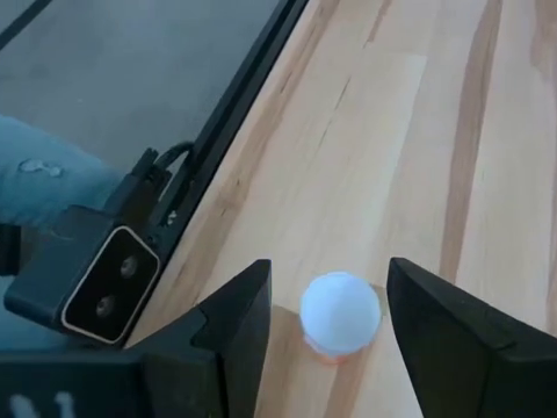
For this photo, is the surface at (166,249) or the surface at (362,67) closer to the camera? The surface at (166,249).
For this photo, is the surface at (535,256) or the surface at (230,386) closer to the camera? The surface at (230,386).
For this photo, is the surface at (341,337) or the surface at (331,268) closer to the camera? The surface at (341,337).
Give the 3D distance separating the surface at (230,386) and the surface at (362,67). 24 centimeters.
Give me the direct distance from the surface at (341,337) to the surface at (166,249). 12 centimeters.
Please report the distance between the lens and the surface at (479,243). 19 centimeters.
